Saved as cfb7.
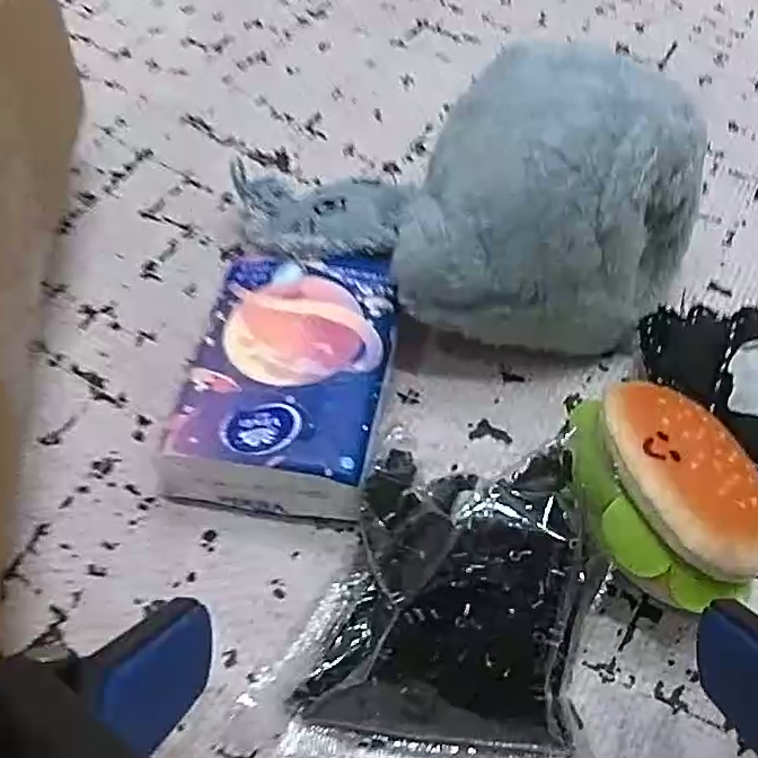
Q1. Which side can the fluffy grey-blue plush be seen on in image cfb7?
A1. right

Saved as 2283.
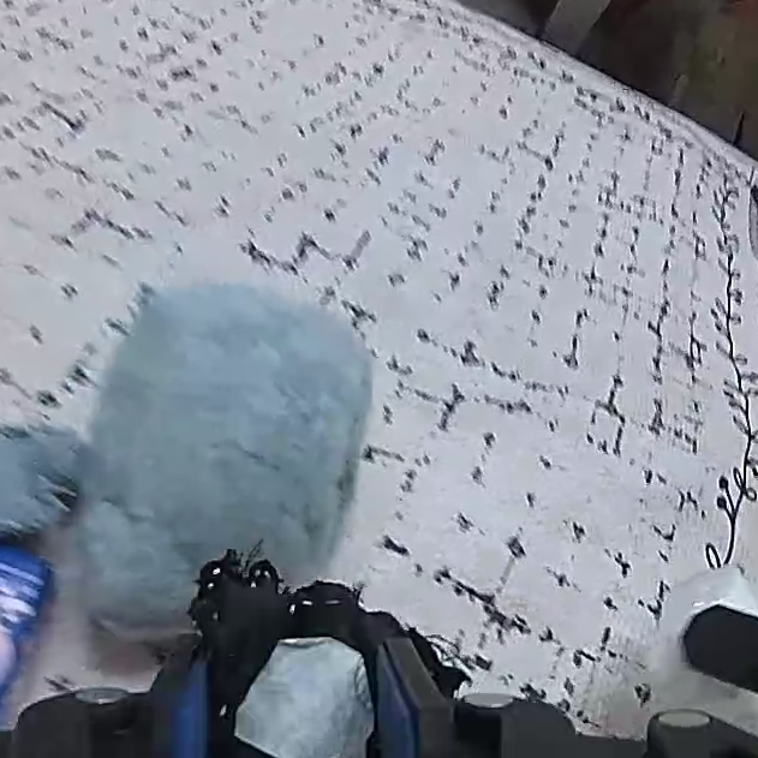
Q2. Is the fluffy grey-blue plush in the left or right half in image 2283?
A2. left

